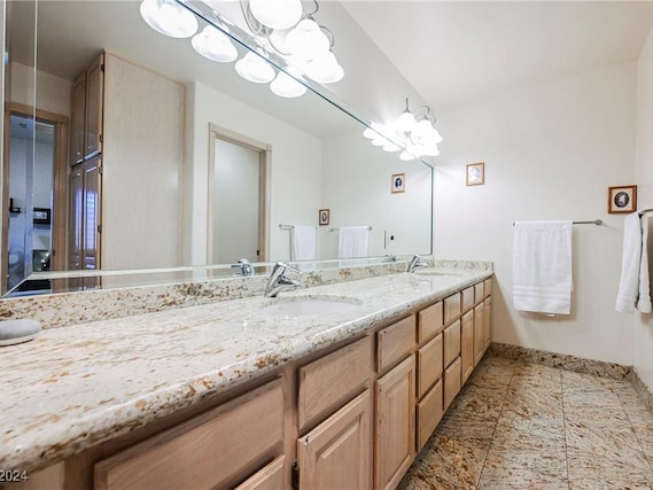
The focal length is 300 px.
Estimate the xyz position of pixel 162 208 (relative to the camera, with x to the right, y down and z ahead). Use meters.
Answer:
(-0.52, -0.12, 0.97)

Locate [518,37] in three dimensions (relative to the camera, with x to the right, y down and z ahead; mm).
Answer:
(1235, -1335, 1935)

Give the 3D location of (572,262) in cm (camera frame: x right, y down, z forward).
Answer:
(188, 13, 230)

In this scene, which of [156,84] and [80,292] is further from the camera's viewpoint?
[156,84]

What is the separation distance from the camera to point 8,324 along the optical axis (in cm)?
61

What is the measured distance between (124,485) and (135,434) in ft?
0.19

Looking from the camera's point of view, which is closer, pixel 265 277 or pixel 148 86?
pixel 148 86

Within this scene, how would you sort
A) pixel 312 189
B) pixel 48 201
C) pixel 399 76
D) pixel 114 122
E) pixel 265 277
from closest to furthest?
pixel 48 201
pixel 114 122
pixel 265 277
pixel 312 189
pixel 399 76

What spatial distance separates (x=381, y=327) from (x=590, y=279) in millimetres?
2224

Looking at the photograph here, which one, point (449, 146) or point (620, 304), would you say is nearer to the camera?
point (620, 304)

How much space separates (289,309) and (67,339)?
698 mm

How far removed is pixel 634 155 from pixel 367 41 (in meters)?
2.04

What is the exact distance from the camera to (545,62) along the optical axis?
220 cm

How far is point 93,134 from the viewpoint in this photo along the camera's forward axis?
821 mm

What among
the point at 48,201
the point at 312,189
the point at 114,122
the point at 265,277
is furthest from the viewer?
the point at 312,189

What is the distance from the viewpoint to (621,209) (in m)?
2.14

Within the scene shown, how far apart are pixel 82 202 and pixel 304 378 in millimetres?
712

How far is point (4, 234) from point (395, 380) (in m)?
1.12

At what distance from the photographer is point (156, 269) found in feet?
3.11

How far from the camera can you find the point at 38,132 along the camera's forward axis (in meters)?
0.73

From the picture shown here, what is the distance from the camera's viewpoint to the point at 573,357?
7.59 feet

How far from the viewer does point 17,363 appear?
510mm

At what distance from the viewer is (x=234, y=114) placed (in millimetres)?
1228
